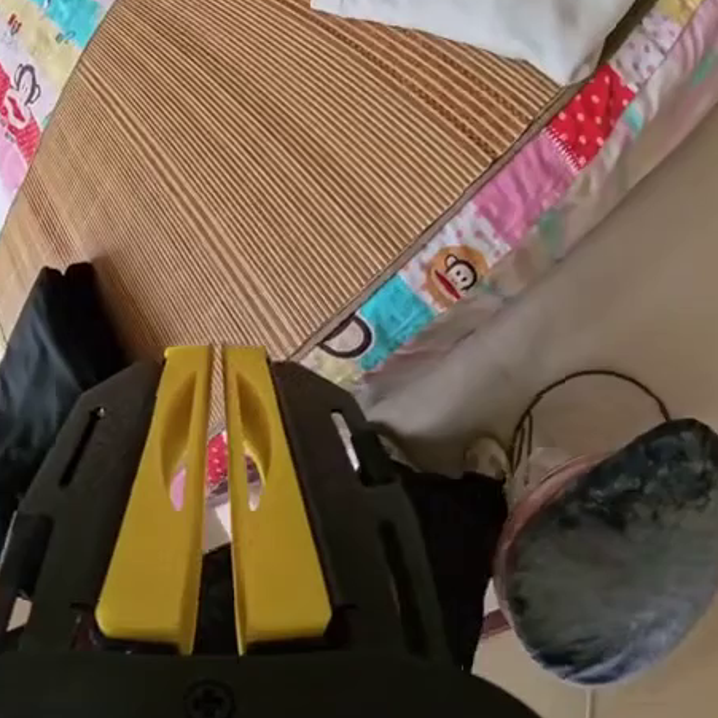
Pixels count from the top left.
Prompt: Not the pixel distance, the real one: how far is the surface at <231, 8> from the surface at <279, 204>? Answer in a sentence.
Response: The straight-line distance between the surface at <231, 8> and the surface at <279, 204> is 312mm.

Prompt: Estimate depth: the surface at <193, 301>. Answer in a sentence.
Response: The surface at <193, 301> has a depth from the camera of 562mm.

Prompt: State how much farther from the camera the surface at <322, 27> is than the surface at <535, 80>. Answer in a sentence.
Response: Taking the surface at <535, 80> as the reference, the surface at <322, 27> is farther away by 80mm.

Prompt: The surface at <231, 8> is how far from the camera? Answer in a sentence.
Response: Measured from the camera, the surface at <231, 8> is 494mm away.

Prompt: i need the depth for the surface at <279, 204>
Answer in a sentence.
Response: The camera sees the surface at <279, 204> at a depth of 495mm.

Prompt: Which is closer: the surface at <228, 180>, the surface at <433, 222>? Answer in a sentence.
Response: Looking at the surface at <228, 180> and the surface at <433, 222>, what sits nearer the lens is the surface at <433, 222>.

